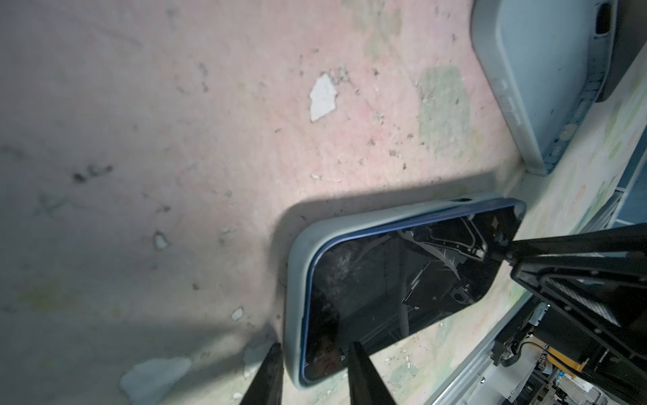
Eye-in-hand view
**Say which is nearer to the lens: the surface at (451,296) or the surface at (408,118). Return JSON.**
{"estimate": "surface at (408,118)"}

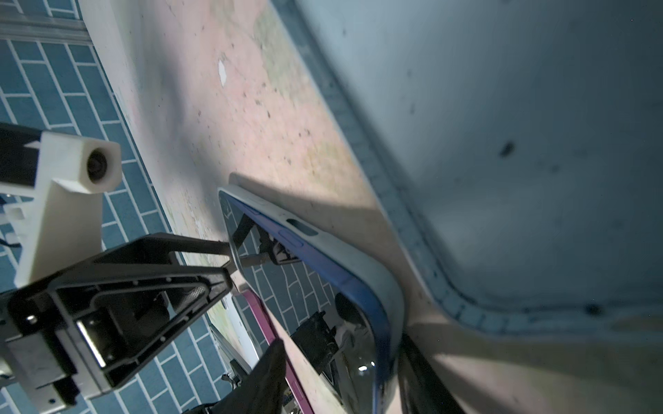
**Say which is nearer to the lens: the surface at (410,310) or the surface at (70,319). Return JSON.**
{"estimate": "surface at (410,310)"}

